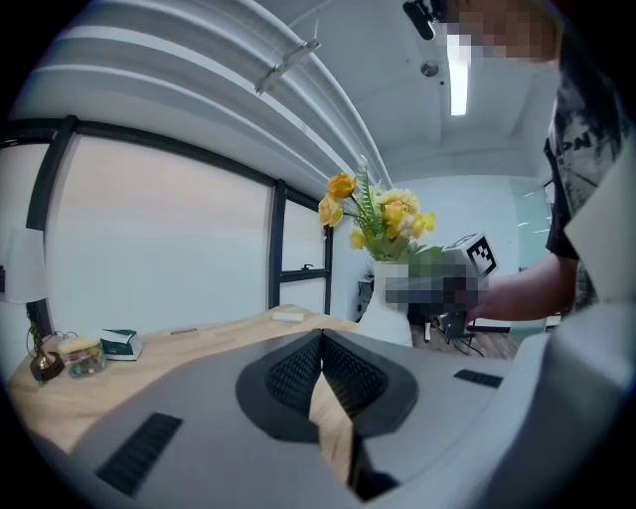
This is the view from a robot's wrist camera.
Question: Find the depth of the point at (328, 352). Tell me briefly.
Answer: I'd estimate 9.3 centimetres.

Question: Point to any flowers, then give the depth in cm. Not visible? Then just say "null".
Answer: (373, 214), 20.9 centimetres

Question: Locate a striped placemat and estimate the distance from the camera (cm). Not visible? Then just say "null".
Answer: null

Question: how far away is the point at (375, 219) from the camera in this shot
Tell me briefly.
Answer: 20.8 centimetres or so.

